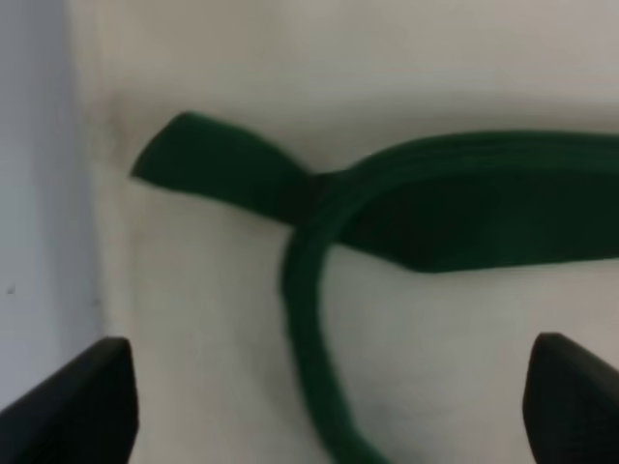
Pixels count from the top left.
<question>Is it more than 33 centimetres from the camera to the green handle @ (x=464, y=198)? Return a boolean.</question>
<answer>False</answer>
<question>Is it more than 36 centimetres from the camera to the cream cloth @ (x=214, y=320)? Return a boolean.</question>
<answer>False</answer>
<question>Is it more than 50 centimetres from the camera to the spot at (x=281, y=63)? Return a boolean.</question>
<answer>False</answer>
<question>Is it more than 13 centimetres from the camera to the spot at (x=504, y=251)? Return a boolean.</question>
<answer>True</answer>
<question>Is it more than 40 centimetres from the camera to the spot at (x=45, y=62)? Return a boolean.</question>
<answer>False</answer>
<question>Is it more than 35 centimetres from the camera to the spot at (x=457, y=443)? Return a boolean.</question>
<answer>False</answer>
